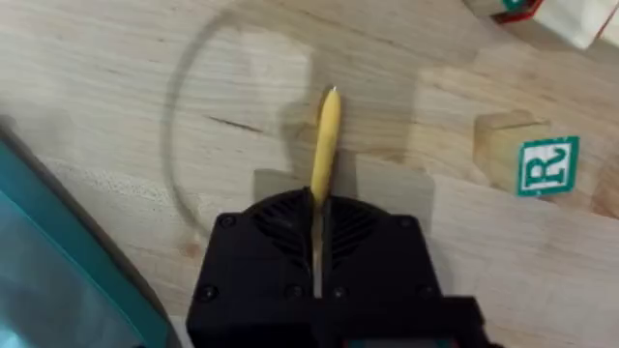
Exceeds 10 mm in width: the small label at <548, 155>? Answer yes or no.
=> Yes.
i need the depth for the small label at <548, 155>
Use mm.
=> 175
